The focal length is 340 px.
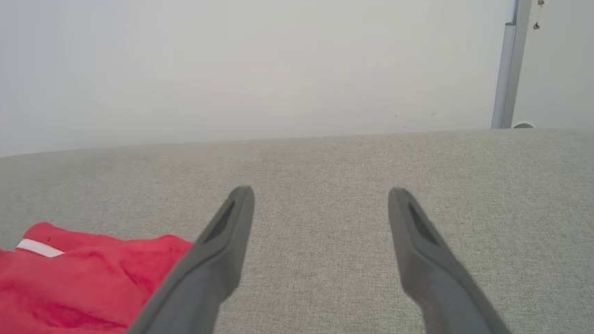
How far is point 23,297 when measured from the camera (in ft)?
0.742

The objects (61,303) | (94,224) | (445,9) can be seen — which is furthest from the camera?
(445,9)

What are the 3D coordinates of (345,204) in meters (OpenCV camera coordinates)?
(0.045, 0.035, 0.322)

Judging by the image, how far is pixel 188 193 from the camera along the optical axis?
0.379 metres

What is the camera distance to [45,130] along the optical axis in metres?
0.726

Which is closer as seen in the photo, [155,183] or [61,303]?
[61,303]

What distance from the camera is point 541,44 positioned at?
1.752 feet

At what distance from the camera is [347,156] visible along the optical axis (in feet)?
1.291

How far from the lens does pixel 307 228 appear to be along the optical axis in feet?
0.994

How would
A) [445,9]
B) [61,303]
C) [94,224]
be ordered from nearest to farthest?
[61,303]
[94,224]
[445,9]

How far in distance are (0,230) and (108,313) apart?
0.265 meters

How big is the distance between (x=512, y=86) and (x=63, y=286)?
0.660 meters

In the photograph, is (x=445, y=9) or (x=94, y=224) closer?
(x=94, y=224)

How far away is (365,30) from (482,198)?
0.347 m

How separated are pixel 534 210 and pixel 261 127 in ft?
1.560

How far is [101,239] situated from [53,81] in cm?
49.7

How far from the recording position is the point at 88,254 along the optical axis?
274 millimetres

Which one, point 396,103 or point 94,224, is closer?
point 94,224

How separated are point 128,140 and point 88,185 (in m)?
0.294

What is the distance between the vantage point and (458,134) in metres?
0.407

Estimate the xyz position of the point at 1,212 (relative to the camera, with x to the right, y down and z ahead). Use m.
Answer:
(-0.355, 0.055, 0.427)

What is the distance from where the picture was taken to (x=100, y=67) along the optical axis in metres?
0.632

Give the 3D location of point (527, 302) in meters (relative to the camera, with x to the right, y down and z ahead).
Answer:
(0.150, 0.089, 0.220)
